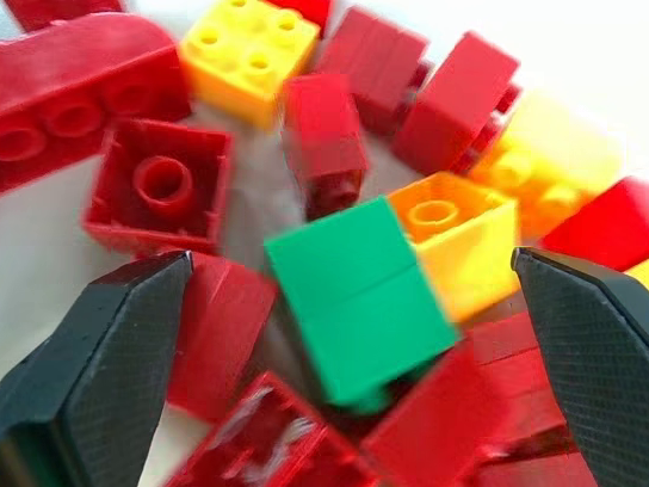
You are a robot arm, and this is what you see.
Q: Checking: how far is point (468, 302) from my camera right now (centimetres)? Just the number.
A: 11.7
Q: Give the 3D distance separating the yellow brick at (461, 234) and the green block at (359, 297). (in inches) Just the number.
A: 1.2
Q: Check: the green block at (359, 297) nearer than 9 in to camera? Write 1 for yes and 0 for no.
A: 1
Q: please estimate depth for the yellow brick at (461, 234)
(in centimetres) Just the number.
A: 11.4
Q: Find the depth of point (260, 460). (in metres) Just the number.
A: 0.097
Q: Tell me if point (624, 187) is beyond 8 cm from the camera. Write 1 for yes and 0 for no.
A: 1
